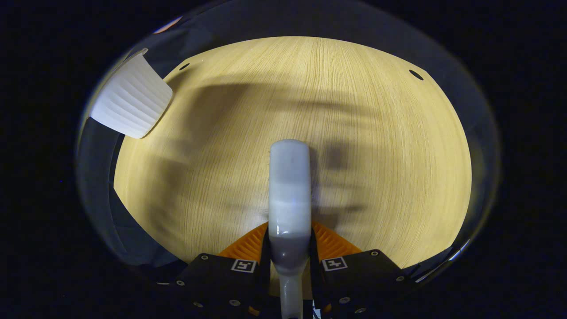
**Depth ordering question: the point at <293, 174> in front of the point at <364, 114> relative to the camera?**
yes

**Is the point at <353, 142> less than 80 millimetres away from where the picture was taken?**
no

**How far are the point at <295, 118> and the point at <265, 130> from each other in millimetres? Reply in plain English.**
That's roughly 45 millimetres.

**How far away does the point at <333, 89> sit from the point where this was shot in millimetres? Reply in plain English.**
It's roughly 192 millimetres from the lens.

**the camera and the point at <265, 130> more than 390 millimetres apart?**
no

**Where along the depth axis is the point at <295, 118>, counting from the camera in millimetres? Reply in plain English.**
About 183 millimetres from the camera.

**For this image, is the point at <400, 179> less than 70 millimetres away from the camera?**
no

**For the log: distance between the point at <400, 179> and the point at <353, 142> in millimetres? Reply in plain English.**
About 89 millimetres.

